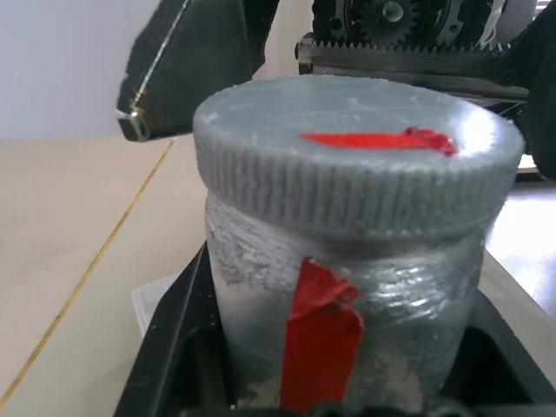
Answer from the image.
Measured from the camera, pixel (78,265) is 30.1cm away.
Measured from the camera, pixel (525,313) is 23.0cm away.
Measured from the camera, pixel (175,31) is 6.1cm away.
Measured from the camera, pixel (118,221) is 35.8cm away.
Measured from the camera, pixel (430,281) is 5.4cm away.
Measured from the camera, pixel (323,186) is 5.0cm away.
